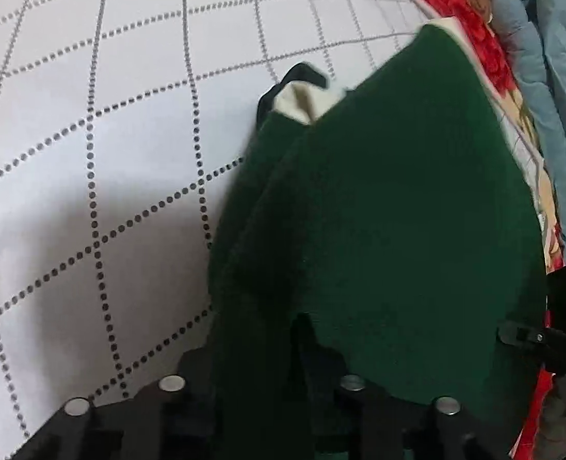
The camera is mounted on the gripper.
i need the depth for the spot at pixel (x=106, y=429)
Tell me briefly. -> From the lens, the spot at pixel (x=106, y=429) is about 5.6cm away.
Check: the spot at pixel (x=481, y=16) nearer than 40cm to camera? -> no
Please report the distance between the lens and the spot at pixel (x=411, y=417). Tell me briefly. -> In camera coordinates, the spot at pixel (x=411, y=417) has a depth of 6.5cm.
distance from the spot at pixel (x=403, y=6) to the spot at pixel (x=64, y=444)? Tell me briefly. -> The straight-line distance between the spot at pixel (x=403, y=6) and the spot at pixel (x=64, y=444) is 48.4cm.
